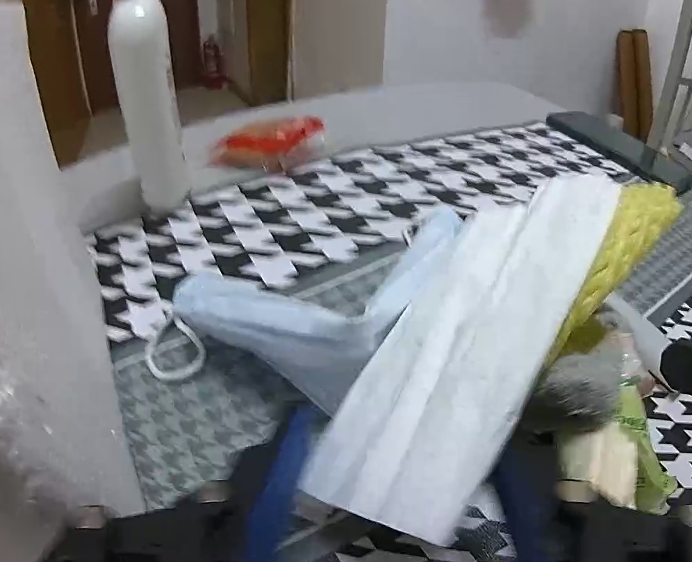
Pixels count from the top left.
Query: Which object has the greater depth, point [261, 189] or point [442, 507]?
Result: Point [261, 189], I'd say.
Query: Which object has the greater depth, point [413, 111] or point [179, 75]?
Result: Point [179, 75], I'd say.
Query: Which object has the greater depth, point [490, 356] or point [299, 96]?
Result: Point [299, 96], I'd say.
Query: From the camera, how far is point [379, 105]?
Result: Depth: 41.8 cm.
Query: Let me check the distance from point [379, 105] to point [261, 189].
Result: Approximately 19.9 cm.
Query: How far is point [299, 96] away from point [179, 75]?
Result: Just about 194.6 cm.
